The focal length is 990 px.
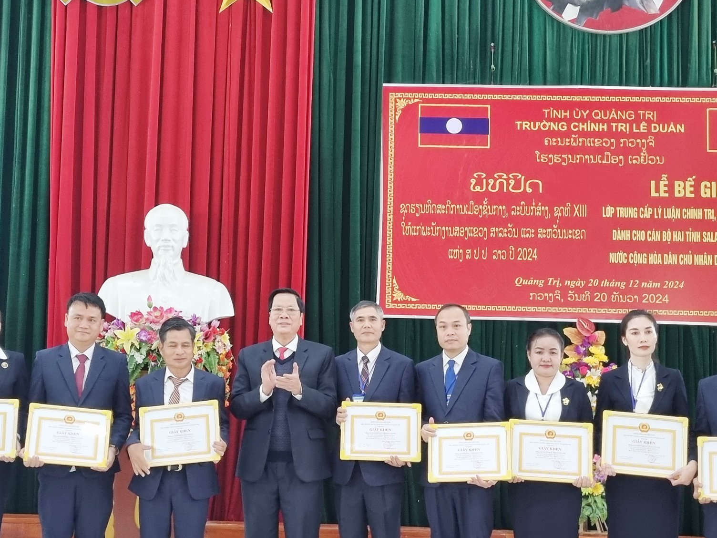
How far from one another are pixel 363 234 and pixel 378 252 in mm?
196

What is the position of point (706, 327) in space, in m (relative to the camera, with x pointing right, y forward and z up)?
(2.15, 6.24, -0.37)

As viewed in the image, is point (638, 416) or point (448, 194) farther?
point (448, 194)

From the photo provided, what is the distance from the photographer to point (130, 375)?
5140 millimetres

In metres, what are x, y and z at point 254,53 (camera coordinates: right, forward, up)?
(-0.66, 6.30, 1.37)

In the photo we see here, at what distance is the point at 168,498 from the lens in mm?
4044

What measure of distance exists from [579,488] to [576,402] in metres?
0.34

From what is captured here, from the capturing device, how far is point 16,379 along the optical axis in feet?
13.2

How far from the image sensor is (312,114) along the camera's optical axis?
631cm

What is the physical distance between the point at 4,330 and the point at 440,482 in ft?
11.2

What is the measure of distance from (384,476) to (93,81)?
3.47 metres

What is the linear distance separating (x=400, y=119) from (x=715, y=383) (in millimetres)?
2824

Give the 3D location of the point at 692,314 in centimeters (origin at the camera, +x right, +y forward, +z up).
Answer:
(202, 610, -27)

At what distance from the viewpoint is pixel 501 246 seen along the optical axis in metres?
6.15

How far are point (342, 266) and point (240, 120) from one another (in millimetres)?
1133

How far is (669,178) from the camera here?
244 inches

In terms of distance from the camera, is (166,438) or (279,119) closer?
(166,438)

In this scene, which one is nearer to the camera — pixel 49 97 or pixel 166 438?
pixel 166 438

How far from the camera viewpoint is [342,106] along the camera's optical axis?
6.30 meters

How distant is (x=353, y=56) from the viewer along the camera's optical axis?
6.33m

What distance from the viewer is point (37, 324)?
6.15 m
